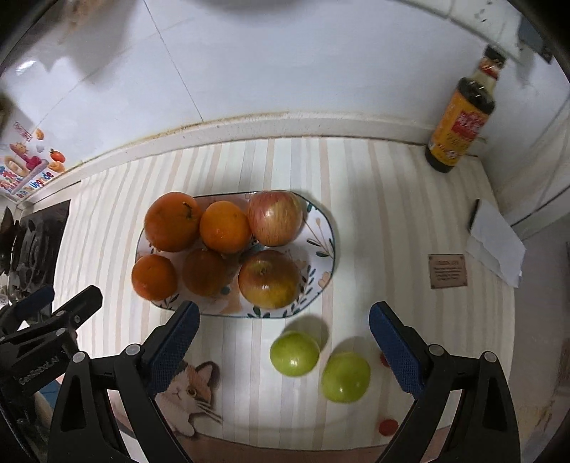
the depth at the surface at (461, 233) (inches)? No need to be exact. 10 in
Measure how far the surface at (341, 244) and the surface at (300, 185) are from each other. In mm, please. 103 mm
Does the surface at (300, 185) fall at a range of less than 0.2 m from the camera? no
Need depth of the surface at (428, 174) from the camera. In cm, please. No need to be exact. 29 cm
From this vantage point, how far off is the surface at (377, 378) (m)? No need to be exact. 0.22 m
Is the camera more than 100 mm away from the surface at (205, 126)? yes
